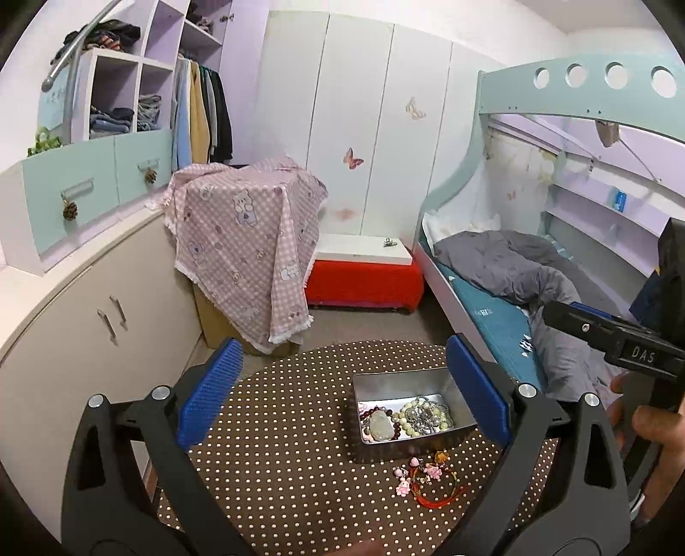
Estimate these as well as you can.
If I'm looking through this camera, how far away is point (474,171), in millimetres? About 1557 mm from the camera.
If I'm looking through this camera, how far away is point (217,91), in millimetres? About 1049 mm from the camera.
If I'm looking through this camera, how far away is point (285,279), in millimetres? About 932 mm from the camera.
If I'm looking through this camera, how far away is point (285,218), in millimetres? About 890 mm from the camera.
If I'm looking through this camera, how far away is point (293,352), in millimetres? About 1272 mm from the camera.
If I'm looking through this camera, how far away is point (238,192), in millimetres? About 862 mm from the camera.
